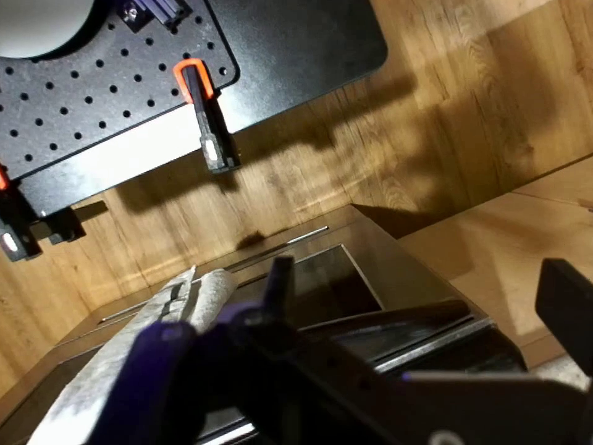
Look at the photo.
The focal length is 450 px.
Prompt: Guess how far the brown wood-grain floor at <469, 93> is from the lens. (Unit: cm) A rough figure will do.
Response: approximately 134 cm

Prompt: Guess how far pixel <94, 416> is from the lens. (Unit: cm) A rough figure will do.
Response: approximately 46 cm

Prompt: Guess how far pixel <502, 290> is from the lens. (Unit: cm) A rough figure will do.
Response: approximately 74 cm

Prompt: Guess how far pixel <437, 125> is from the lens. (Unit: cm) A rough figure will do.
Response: approximately 135 cm

